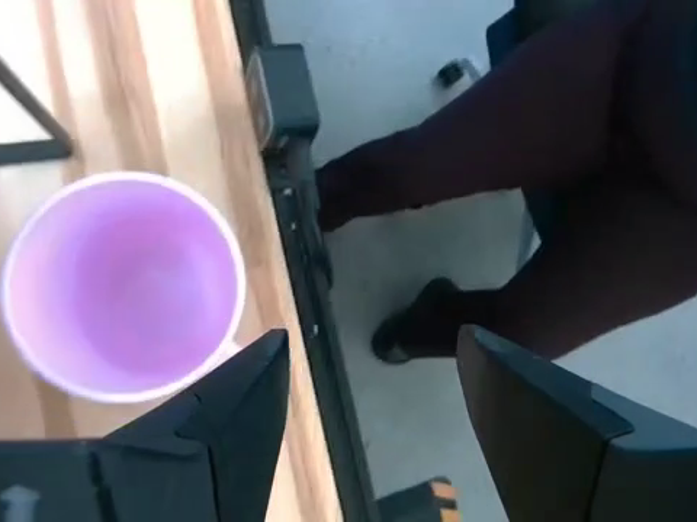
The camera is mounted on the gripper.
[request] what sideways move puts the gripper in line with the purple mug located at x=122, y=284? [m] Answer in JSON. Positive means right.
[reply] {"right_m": -0.121}
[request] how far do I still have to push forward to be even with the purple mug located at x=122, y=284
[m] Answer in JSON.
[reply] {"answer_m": 0.136}
